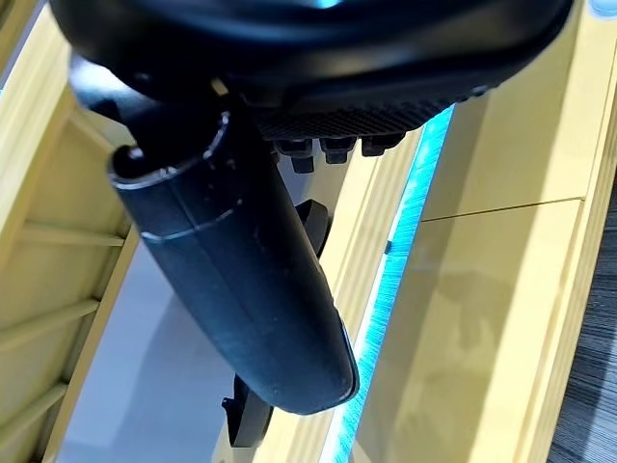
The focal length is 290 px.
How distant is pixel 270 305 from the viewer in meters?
0.066

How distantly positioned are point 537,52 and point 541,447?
0.563 meters

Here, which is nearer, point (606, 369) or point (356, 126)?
point (356, 126)

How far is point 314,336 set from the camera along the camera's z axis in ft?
0.238

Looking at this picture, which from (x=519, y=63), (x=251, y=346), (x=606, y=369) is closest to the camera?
(x=519, y=63)

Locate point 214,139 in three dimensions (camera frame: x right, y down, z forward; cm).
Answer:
(-1.6, -1.7, 5.1)

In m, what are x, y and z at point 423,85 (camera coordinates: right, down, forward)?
(0.021, -0.027, 0.052)

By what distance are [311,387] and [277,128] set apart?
2.67 inches

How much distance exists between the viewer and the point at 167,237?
0.056m

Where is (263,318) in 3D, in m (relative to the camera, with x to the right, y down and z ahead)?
(-0.010, 0.019, 0.067)

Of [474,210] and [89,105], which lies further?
[474,210]

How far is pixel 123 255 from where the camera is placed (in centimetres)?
59.3

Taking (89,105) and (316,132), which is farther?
(316,132)

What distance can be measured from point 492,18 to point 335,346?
0.243ft

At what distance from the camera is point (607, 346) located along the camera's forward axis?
550 mm

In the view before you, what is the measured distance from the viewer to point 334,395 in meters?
0.085

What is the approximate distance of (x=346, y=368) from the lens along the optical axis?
8.4 centimetres

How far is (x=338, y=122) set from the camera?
0.066m

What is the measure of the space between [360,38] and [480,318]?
649 millimetres

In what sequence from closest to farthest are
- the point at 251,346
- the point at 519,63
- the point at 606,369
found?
the point at 519,63
the point at 251,346
the point at 606,369

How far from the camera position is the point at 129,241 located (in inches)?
23.57

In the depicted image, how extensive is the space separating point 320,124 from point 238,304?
0.045 m

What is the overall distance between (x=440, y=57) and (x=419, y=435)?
0.741 meters
